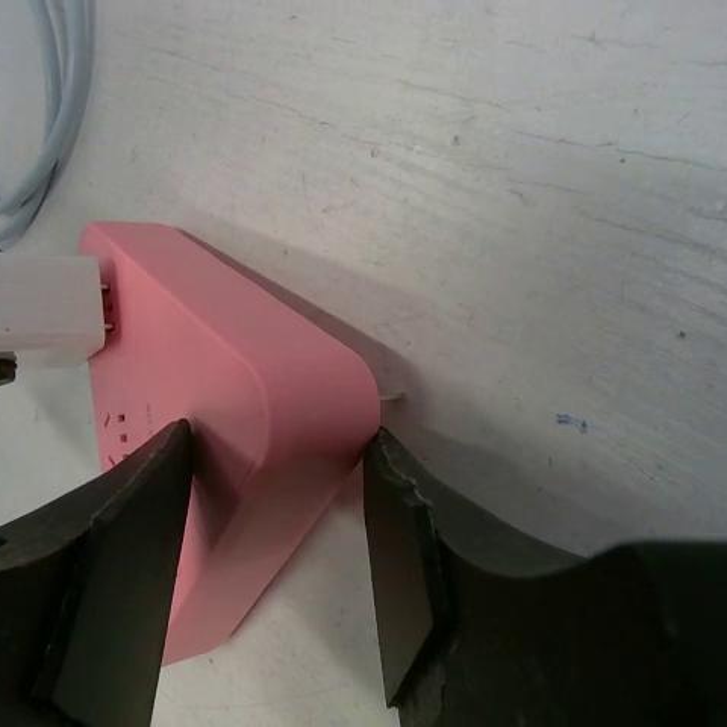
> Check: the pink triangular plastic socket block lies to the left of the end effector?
yep
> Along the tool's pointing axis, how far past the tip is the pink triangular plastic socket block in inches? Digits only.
0.3
